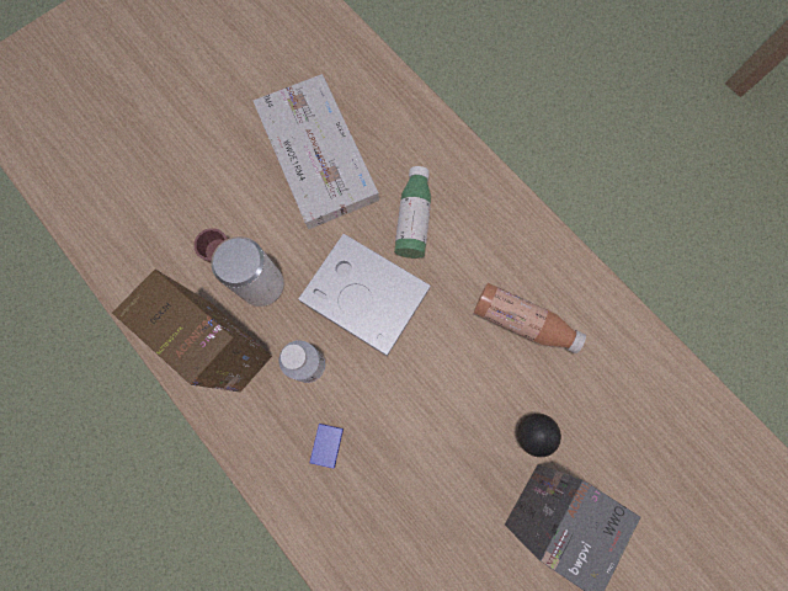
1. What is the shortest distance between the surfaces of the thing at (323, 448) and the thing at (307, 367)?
0.058 m.
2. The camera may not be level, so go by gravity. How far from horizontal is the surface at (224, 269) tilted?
0°.
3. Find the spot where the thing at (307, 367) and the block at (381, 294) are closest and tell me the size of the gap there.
0.045 m.
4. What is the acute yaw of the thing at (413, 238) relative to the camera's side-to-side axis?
83°.
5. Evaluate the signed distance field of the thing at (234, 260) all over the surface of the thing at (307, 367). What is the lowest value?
0.080 m.
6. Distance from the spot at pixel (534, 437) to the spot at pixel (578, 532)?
0.145 m.
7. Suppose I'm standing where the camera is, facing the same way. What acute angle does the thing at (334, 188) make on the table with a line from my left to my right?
66°.
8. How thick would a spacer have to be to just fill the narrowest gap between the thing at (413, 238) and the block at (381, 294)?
0.015 m.
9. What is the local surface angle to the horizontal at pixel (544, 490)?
90°.
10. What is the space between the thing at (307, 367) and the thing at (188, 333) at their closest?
0.028 m.
